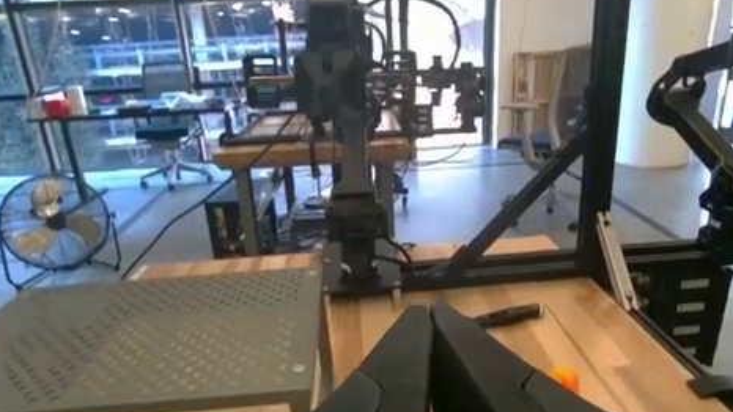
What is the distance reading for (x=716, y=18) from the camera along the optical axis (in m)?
3.652

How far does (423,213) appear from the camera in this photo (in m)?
3.428

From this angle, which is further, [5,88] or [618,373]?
[5,88]

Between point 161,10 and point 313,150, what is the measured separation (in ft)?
9.996

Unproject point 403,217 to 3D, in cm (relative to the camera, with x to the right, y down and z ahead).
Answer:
(24.8, 8.1, 335.9)

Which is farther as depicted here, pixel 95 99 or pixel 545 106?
pixel 95 99

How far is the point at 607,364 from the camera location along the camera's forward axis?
563mm

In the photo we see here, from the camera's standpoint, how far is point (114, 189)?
168.81 inches

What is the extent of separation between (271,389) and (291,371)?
23 mm

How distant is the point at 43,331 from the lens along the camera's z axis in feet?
1.473

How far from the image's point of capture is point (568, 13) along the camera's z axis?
3.951m

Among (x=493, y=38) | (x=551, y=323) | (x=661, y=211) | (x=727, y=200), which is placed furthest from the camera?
(x=493, y=38)

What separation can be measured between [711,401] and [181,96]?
404.1cm

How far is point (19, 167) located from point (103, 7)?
1.550 meters

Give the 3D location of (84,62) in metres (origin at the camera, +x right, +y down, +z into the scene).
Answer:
(-2.282, -1.160, 4.283)

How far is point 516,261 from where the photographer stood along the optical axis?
810 millimetres

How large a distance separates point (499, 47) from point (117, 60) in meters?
3.075

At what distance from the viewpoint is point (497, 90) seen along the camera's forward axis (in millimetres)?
3983

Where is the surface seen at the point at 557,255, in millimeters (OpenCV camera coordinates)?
(312, 81, 812)

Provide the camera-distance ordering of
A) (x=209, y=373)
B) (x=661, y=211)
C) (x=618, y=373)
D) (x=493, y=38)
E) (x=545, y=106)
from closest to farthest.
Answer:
1. (x=209, y=373)
2. (x=618, y=373)
3. (x=661, y=211)
4. (x=545, y=106)
5. (x=493, y=38)

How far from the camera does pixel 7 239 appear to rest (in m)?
2.764

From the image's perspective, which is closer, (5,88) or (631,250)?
(631,250)

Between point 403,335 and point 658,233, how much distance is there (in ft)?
10.575
